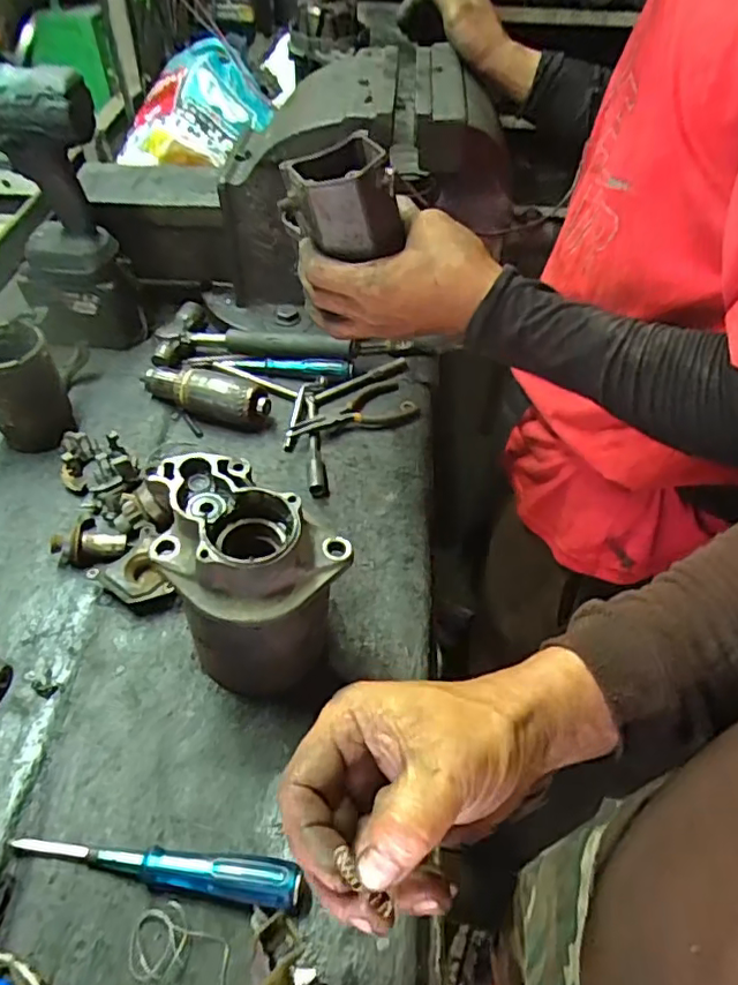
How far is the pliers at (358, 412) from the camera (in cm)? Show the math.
Edges: (286, 433), (398, 388)
True size parallel to the image plane ≈ 13.2 cm
Size in pixels = √((398 - 286)² + (433 - 388)²) = 121 px
Focal length ≈ 650 px
Distance from the camera = focal length × true size / size in pixels = 650 × 13.2 / 121 = 70.9 cm
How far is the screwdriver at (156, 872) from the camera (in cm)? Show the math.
Edges: (11, 842), (302, 890)
True size parallel to the image plane ≈ 19.8 cm
Size in pixels = √((302 - 11)² + (890 - 842)²) = 295 px
Distance from the camera = focal length × true size / size in pixels = 650 × 19.8 / 295 = 43.6 cm
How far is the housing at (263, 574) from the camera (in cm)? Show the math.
Edges: (247, 462), (247, 697)
True size parallel to the image plane ≈ 17.9 cm
Size in pixels = 697 - 462 = 235 px
Distance from the camera = focal length × true size / size in pixels = 650 × 17.9 / 235 = 49.5 cm
